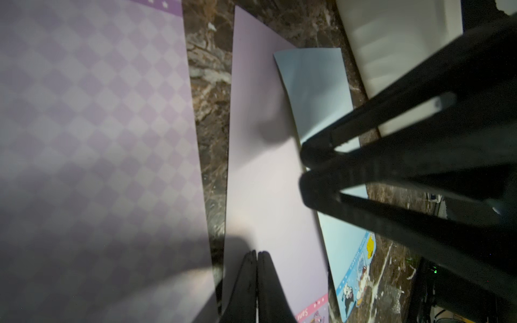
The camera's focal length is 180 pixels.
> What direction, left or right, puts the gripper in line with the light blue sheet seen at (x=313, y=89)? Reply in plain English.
Right.
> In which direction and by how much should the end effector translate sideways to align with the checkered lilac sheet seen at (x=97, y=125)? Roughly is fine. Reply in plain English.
Approximately 5cm to the left.
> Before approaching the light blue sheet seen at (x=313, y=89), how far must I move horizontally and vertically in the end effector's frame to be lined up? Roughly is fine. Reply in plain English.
In gripper coordinates, pointing the fingers straight at the light blue sheet seen at (x=313, y=89) calls for a shift of 5cm to the right and 7cm up.
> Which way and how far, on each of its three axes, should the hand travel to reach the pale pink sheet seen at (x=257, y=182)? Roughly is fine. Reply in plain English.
I'd say 0cm to the right, 3cm up and 2cm forward.
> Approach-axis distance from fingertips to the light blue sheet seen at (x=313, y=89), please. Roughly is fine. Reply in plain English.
I'd say 8cm.
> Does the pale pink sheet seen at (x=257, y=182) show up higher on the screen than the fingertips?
Yes.
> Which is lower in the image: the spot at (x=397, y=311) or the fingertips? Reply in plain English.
In the image, the spot at (x=397, y=311) appears lower than the fingertips.
